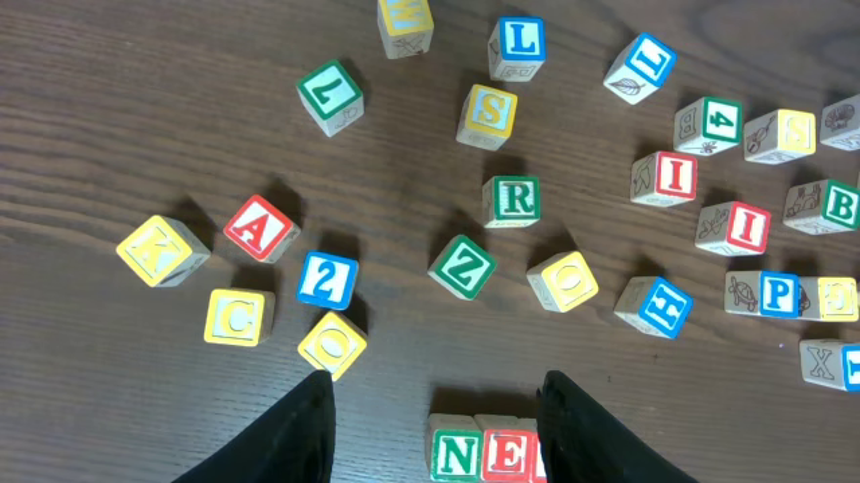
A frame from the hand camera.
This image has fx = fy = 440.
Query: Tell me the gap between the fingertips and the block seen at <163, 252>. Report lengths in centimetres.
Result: My estimate: 21.2cm.
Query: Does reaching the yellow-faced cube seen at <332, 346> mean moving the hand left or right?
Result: Hmm, left.
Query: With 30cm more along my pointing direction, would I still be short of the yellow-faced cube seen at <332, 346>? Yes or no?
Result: no
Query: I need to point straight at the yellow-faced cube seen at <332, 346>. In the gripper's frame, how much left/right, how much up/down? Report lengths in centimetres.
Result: You'd move 5.7cm left and 9.2cm down.
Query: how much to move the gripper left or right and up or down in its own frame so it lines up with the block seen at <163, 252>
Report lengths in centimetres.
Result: You'd move 15.0cm left and 4.0cm down.
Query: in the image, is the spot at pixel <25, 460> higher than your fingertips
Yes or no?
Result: No.
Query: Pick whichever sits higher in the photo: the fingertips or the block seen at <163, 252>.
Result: In the photo, the block seen at <163, 252> appears higher than the fingertips.
